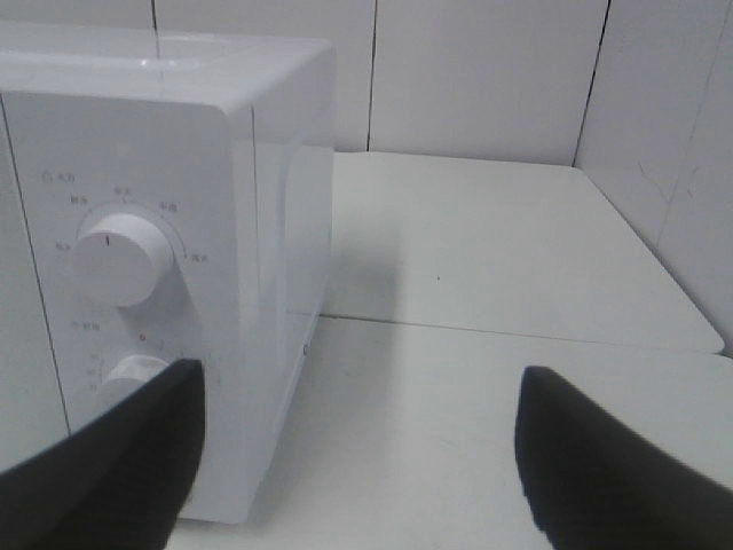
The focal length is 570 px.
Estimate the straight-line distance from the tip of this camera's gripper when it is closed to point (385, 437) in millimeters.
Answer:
303

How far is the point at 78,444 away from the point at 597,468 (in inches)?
3.00

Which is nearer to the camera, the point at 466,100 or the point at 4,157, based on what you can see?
the point at 4,157

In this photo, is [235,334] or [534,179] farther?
[534,179]

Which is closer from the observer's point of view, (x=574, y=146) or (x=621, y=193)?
(x=621, y=193)

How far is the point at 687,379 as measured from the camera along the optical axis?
0.49 m

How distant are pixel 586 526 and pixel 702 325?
1.837 ft

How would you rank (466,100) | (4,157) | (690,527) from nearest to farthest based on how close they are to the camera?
(690,527) < (4,157) < (466,100)

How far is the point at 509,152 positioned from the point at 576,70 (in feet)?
0.55

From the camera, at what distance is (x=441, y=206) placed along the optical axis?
0.83m

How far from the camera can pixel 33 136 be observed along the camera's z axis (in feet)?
0.77

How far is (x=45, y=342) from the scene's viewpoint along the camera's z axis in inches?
10.99

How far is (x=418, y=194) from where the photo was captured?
87.6 cm

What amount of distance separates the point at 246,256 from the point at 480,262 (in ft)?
1.46

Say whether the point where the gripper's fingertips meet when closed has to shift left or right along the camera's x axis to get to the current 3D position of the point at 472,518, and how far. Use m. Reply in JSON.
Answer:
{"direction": "right", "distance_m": 0.064}

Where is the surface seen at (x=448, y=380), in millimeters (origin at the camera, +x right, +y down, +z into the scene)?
(67, 103, 469)

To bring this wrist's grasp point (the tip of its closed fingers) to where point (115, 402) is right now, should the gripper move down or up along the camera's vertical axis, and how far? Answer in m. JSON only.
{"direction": "down", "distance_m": 0.038}

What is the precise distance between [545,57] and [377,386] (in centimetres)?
69.5

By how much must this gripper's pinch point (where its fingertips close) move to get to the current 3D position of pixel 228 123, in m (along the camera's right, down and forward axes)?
(-0.055, -0.083, 0.106)

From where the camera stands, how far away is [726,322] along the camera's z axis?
1.810 feet

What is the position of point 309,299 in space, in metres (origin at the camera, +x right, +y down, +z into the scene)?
(-0.045, 0.035, 0.454)

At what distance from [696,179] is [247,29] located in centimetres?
67.8

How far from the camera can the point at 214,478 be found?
0.31 m

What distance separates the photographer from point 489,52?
0.93 m

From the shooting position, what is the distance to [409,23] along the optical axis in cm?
91.0

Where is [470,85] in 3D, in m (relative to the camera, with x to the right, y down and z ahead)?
(0.171, -0.282, 0.954)

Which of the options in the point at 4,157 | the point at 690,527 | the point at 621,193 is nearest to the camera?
the point at 690,527
